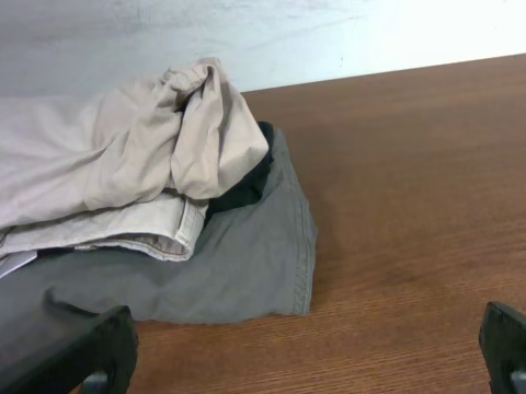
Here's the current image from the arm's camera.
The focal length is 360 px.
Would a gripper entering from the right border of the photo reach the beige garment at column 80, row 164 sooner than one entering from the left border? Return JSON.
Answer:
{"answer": "no"}
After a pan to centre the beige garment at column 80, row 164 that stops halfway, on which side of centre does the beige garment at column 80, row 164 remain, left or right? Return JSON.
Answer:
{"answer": "left"}
